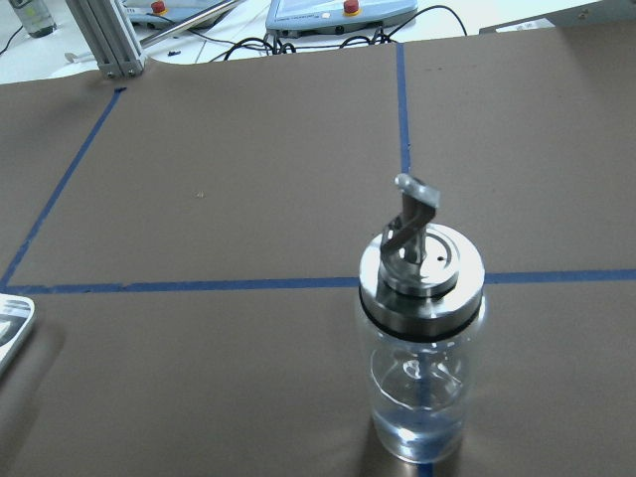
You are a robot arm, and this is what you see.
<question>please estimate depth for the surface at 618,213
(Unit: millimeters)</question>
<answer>398 mm</answer>
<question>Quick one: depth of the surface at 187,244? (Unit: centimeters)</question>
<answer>44.6 cm</answer>
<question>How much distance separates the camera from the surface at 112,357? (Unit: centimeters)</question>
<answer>37.6 cm</answer>
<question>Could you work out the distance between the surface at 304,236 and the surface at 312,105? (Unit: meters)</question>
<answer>0.211 m</answer>
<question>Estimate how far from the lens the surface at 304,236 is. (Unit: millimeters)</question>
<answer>432 mm</answer>
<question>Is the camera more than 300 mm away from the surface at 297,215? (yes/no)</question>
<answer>yes</answer>
